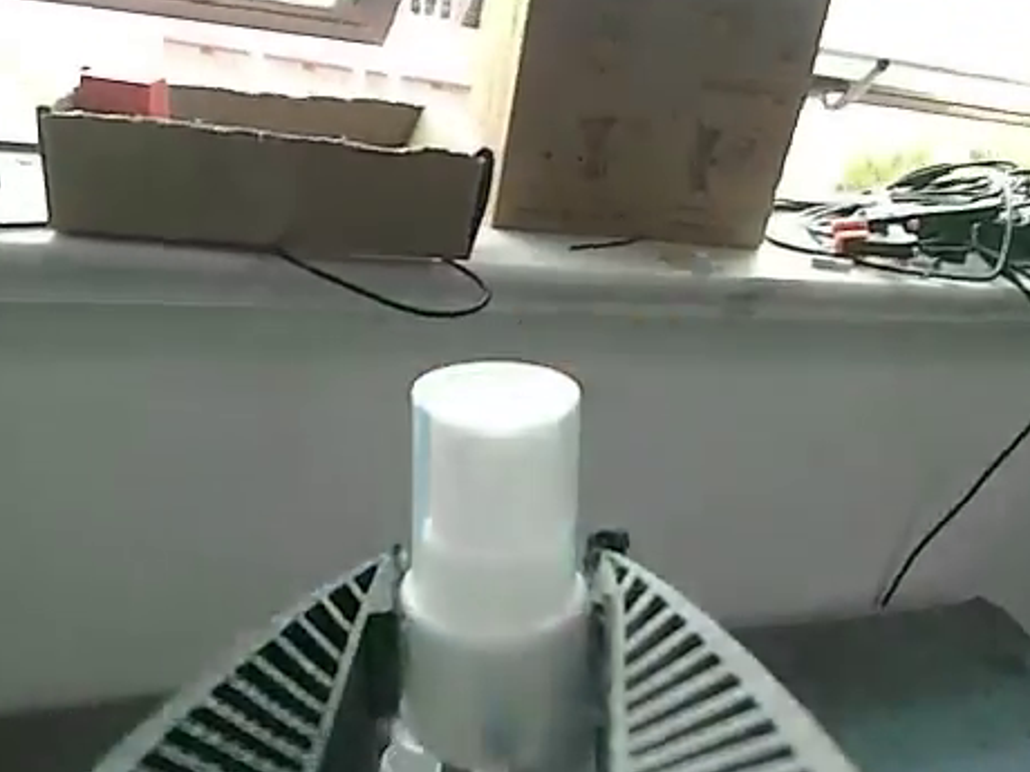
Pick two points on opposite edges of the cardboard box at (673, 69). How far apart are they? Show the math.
Actual size: about 18.8 cm
Opposite edges: (483, 50), (809, 83)
Size in the image = sqrt((809 - 483)^2 + (83 - 50)^2) = 328 px
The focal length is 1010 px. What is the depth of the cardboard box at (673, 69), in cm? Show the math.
Depth = focal length * actual size / size in the image = 1010 * 18.8 / 328 = 57.9 cm
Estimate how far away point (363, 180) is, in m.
0.431
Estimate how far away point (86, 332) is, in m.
0.464
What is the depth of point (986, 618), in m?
0.785
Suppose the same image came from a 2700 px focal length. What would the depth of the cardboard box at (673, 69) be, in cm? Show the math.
Depth = focal length * actual size / size in the image = 2700 * 18.8 / 328 = 154.8 cm
